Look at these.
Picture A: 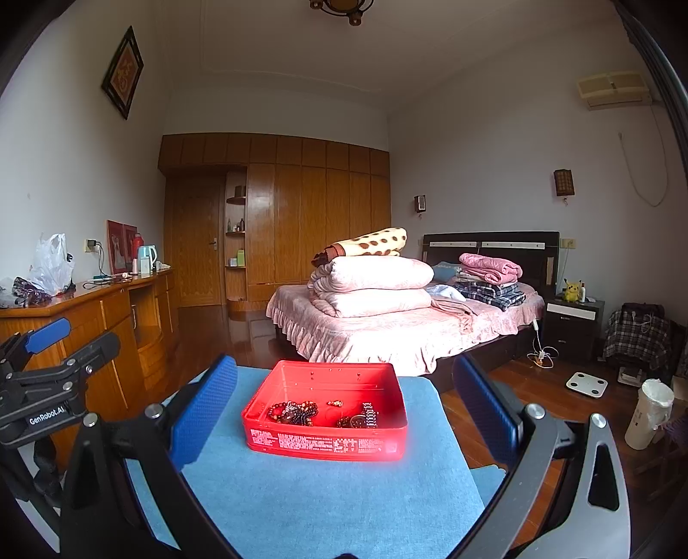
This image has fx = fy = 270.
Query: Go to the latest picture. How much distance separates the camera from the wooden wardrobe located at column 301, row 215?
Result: roughly 365.6 cm
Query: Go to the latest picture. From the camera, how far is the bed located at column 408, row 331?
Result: roughly 124.8 cm
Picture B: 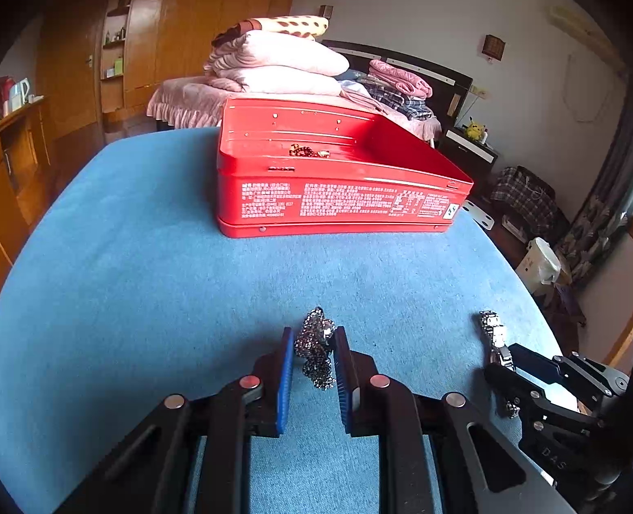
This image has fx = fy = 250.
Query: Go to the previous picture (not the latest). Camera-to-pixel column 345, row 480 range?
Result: roughly 29.2 cm
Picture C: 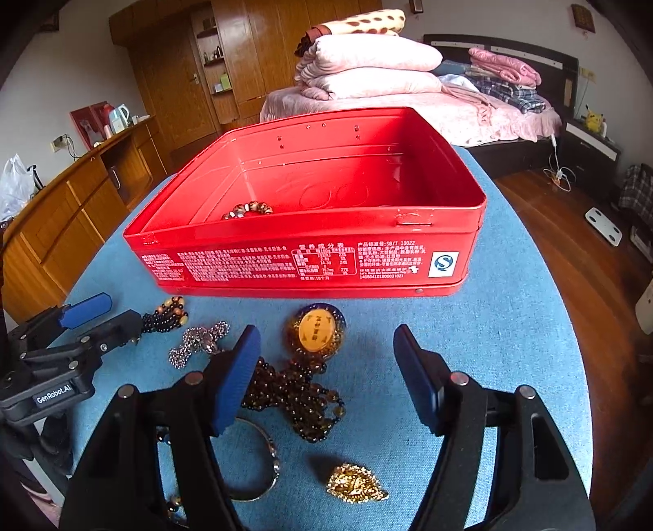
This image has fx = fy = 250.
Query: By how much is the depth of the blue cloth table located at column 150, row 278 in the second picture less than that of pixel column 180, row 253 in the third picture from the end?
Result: 337.2 cm
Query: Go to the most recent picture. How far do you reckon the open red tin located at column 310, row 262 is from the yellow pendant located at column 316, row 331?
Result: roughly 3.9 cm
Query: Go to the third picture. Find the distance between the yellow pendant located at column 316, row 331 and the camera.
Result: roughly 14.0 cm
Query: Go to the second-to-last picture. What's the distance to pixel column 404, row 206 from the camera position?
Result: roughly 21.3 cm
